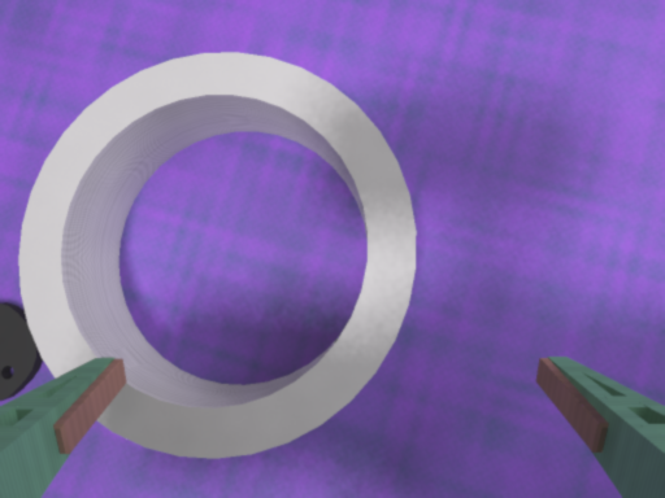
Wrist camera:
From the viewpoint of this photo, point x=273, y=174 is 12.5 cm away.
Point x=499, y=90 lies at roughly 12.2 cm from the camera.
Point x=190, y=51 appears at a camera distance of 13.1 cm.
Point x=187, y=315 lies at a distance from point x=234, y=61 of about 7.2 cm.
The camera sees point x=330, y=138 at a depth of 10.0 cm.
